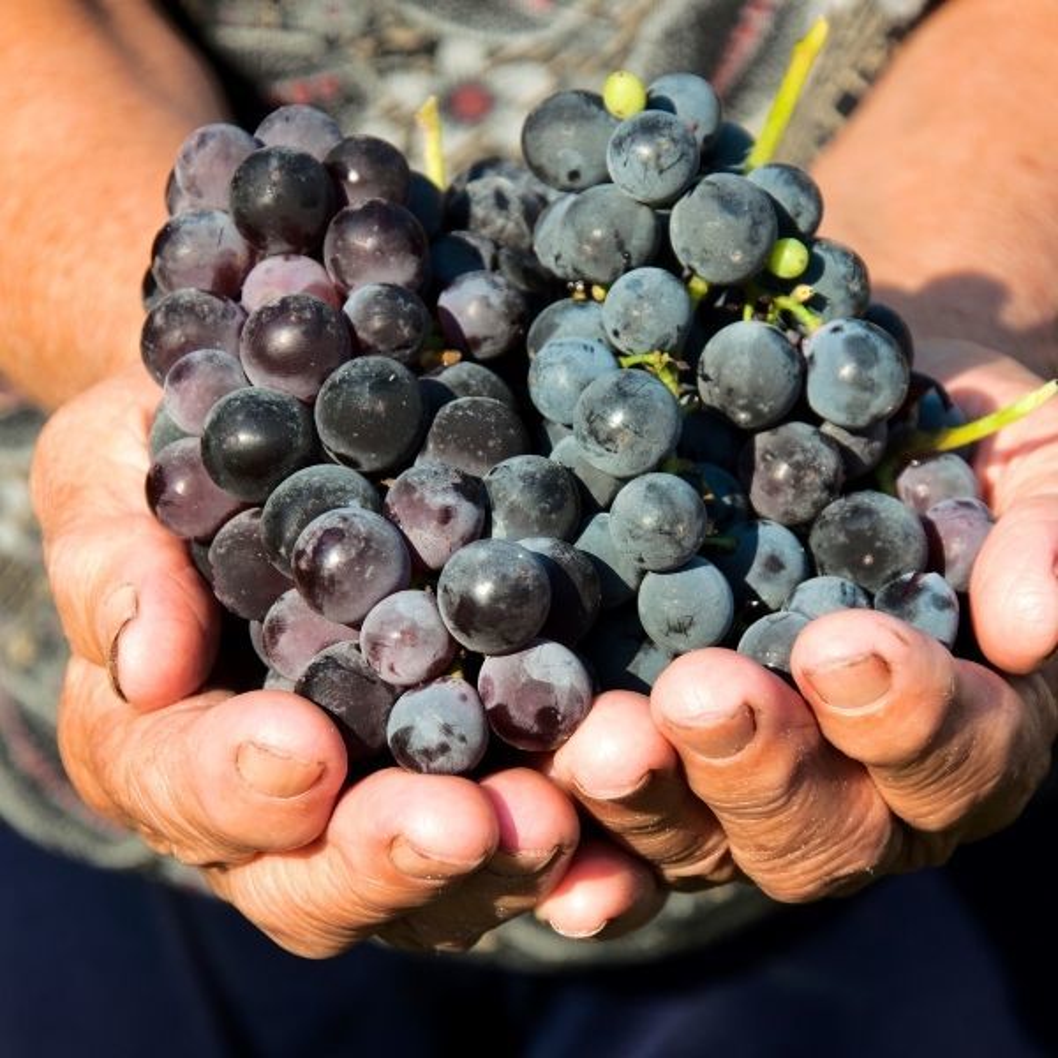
please estimate depth for the single grape at x=350, y=563
A rough figure will do.
13 inches
Is the separation between the dark purple grape at x=350, y=697 and the camera under 20 inches? (Y/N)
Y
So how far away from us is the surface at x=930, y=503 in this picture? A rough figure will do.
15 inches
Camera distance of the surface at x=790, y=834? A rough figure will do.
14 inches
What depth does the camera see the surface at x=170, y=570 at? A rough figure will do.
15 inches
